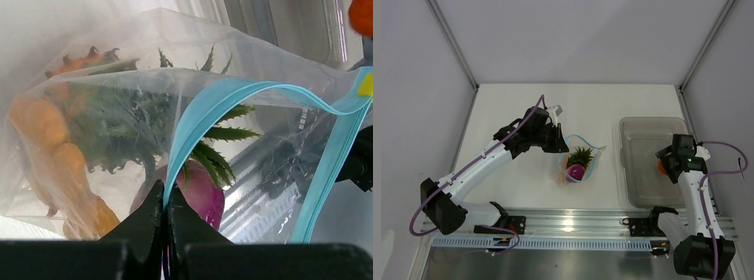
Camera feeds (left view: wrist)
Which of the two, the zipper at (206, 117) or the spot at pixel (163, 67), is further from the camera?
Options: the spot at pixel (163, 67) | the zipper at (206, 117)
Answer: the spot at pixel (163, 67)
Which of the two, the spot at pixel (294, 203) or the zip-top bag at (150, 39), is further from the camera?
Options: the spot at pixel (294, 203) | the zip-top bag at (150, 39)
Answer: the spot at pixel (294, 203)
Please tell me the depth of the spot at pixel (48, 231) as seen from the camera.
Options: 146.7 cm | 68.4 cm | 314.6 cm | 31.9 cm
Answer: 31.9 cm
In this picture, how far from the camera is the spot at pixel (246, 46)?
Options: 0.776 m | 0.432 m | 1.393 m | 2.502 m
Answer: 0.432 m
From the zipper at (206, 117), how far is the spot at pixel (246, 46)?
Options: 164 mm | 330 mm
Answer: 330 mm
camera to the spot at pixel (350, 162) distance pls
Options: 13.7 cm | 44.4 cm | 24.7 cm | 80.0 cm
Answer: 44.4 cm
